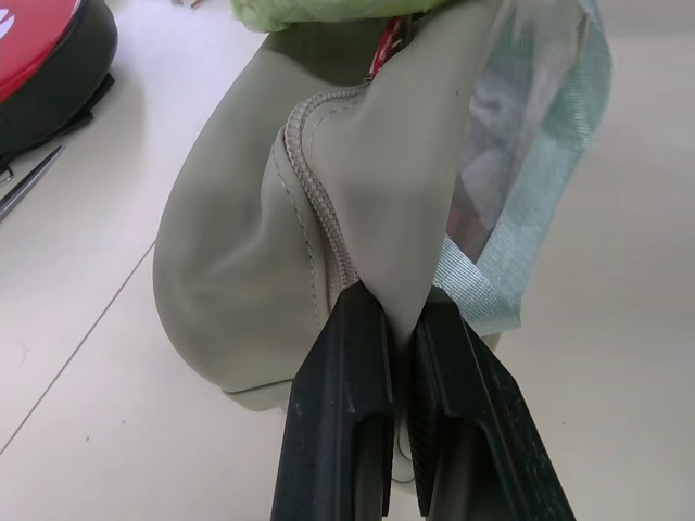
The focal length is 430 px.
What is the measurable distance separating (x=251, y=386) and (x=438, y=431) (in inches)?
3.66

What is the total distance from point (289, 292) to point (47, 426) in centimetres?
21.5

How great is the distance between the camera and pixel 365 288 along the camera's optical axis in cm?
8.7

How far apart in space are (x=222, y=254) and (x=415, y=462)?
2.38 inches

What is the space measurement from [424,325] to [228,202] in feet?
0.18

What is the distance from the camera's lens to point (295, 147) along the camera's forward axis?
9.3 centimetres

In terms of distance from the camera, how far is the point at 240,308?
0.11 m

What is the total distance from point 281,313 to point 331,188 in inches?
1.62

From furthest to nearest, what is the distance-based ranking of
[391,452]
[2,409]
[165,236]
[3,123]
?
[3,123], [2,409], [165,236], [391,452]

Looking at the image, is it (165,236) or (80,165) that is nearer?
(165,236)

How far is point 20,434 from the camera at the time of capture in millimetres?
234

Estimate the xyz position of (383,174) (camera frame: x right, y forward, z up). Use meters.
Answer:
(0.007, 0.079, 0.016)

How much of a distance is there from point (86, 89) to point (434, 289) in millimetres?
371

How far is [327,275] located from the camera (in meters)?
0.10

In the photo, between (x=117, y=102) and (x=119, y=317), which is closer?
(x=119, y=317)

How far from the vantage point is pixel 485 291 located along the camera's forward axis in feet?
0.36

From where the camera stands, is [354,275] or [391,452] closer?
[391,452]

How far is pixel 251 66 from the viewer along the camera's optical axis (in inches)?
5.28

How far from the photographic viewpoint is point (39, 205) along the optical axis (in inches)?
12.89

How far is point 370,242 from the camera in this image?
0.08 m

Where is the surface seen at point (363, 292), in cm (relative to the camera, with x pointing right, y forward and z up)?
(0.3, 8.5, -0.6)

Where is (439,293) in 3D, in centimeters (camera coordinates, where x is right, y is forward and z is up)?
(1.8, 8.3, -0.6)

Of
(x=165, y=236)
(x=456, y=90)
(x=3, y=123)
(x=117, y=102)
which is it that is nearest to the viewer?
(x=456, y=90)
